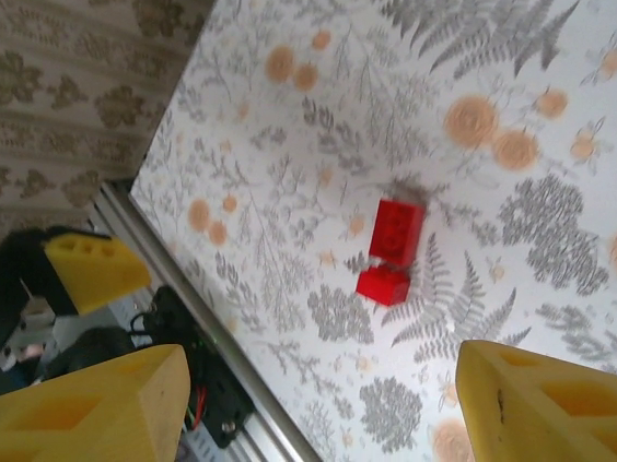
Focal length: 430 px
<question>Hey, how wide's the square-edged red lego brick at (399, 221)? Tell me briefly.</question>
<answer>The physical width of the square-edged red lego brick at (399, 221) comes out to 1.4 inches.</answer>
